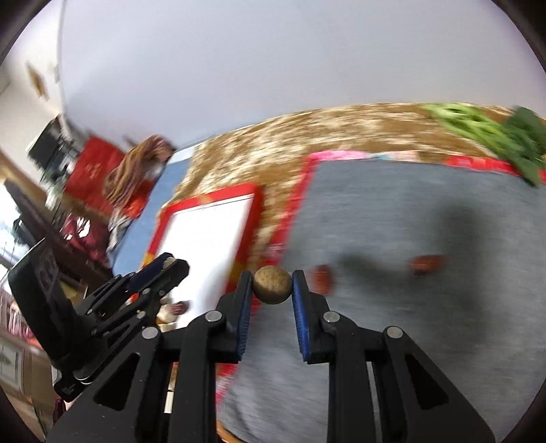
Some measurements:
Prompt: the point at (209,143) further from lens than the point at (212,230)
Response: yes

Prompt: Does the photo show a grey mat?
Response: yes

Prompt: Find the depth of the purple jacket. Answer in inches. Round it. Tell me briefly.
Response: This photo doesn't show any purple jacket.

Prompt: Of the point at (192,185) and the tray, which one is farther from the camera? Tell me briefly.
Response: I think the point at (192,185).

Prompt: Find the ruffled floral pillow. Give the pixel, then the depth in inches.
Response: This photo doesn't show any ruffled floral pillow.

